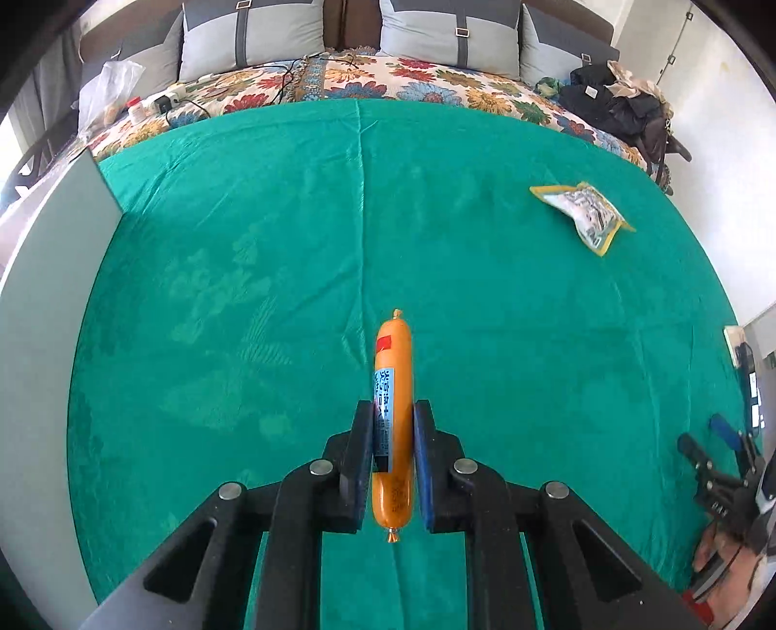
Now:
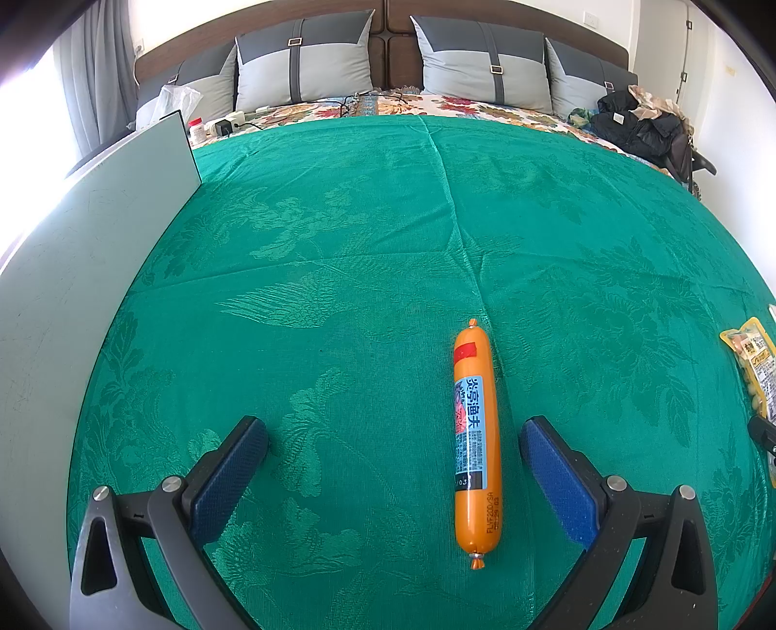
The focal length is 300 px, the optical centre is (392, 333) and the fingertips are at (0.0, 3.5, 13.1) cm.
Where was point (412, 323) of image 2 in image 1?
[306, 429]
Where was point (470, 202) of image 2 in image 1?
[382, 251]
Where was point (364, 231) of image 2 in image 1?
[266, 307]
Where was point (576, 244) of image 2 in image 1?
[499, 302]
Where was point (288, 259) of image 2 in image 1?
[199, 346]
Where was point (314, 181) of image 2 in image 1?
[225, 220]
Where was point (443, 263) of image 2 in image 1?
[339, 352]
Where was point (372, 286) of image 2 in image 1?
[272, 385]
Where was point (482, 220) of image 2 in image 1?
[391, 280]
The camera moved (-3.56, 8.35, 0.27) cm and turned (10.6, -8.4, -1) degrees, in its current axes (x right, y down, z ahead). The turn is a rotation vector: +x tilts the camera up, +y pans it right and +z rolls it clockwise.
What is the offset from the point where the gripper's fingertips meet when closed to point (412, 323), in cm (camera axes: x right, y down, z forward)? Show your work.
In image 1: (306, 429)
Lens distortion: small
Corrected for the turn = (306, 429) rotated by (-10.6, 8.4, 1) degrees = (345, 489)
Parallax in y = 489 - 323 = 166 px
Pixels from centre = 489 - 333 = 156 px
Depth = (focal length × move down - pixels from centre × move ahead) / parallax = (300 × 8.35 - 156 × 0.27) / 166 = (2505 - 42.12) / 166 = 2462.88 / 166 = 14.8 cm
Right of the camera = (x - centre x) × depth / focal length = (412 - 392) × 14.8 / 300 = 1.0 cm
Down from the camera = (y - centre y) × depth / focal length = (323 - 333) × 14.8 / 300 = -0.5 cm
From the fingertips = (right, down, depth) - fingertips = (1.0, -0.5, 14.8) - (0.0, 3.5, 13.1) = (1.0, -4.0, 1.7) cm
Between the fingers? no
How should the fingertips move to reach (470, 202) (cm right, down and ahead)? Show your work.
In image 1: (382, 251)
Lens distortion: too large to triangulate
Estimated depth ≈ 21.3 cm
Right of the camera ≈ 6.1 cm
Down from the camera ≈ -10.3 cm
From the fingertips = (right, down, depth) - fingertips = (6.1, -10.3, 21.3) - (0.0, 3.5, 13.1) = (6.1, -13.8, 8.2) cm
Between the fingers? no
